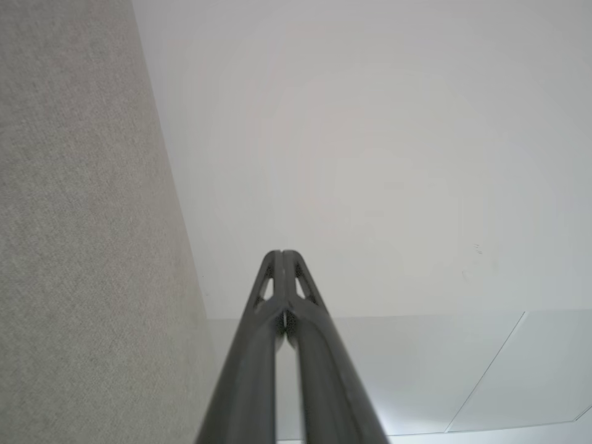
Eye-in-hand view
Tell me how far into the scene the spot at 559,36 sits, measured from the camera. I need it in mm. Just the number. 403
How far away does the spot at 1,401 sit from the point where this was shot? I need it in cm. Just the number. 14.5
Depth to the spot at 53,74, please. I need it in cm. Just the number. 17.9
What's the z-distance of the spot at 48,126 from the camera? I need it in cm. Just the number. 17.4
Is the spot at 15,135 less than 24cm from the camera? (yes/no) Yes.
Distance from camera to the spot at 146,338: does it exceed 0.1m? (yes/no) Yes.
